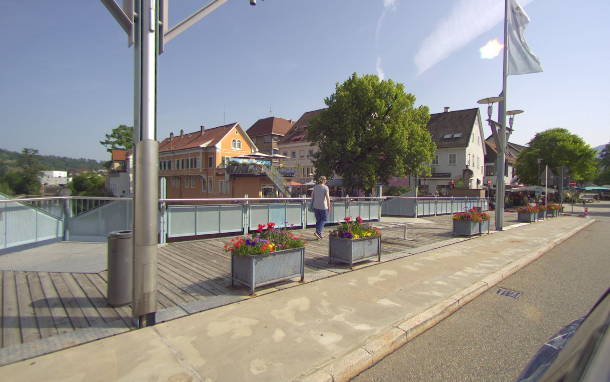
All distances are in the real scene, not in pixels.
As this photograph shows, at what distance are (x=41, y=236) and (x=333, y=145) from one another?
2383 cm

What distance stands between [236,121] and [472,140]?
116 feet

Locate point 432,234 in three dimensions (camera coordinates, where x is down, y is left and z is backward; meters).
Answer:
(1.39, -4.03, -9.68)

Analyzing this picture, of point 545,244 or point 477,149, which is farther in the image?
point 477,149

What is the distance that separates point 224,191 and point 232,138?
9153mm

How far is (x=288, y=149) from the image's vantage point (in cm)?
6381

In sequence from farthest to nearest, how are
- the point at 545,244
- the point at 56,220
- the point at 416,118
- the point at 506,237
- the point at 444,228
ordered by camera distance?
the point at 416,118 → the point at 444,228 → the point at 506,237 → the point at 545,244 → the point at 56,220

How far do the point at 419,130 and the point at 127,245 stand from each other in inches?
1111

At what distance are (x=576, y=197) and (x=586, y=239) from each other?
174ft

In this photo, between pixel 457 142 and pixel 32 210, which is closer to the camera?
pixel 32 210

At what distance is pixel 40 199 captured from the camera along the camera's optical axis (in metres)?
6.37

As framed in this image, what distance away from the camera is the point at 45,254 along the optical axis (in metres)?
5.90

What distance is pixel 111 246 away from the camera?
6.68m

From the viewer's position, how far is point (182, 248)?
57.3 metres

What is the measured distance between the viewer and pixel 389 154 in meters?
29.9

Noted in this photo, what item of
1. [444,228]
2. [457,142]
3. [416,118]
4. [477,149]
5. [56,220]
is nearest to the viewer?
[56,220]

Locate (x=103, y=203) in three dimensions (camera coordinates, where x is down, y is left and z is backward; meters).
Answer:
(0.34, 4.48, -7.14)

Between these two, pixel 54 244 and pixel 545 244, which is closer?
pixel 54 244

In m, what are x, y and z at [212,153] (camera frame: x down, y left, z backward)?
(-5.25, 14.25, -50.51)

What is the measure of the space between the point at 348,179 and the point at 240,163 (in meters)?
22.5

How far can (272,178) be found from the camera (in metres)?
43.9

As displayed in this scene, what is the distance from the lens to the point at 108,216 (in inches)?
287

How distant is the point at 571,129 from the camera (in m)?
40.3
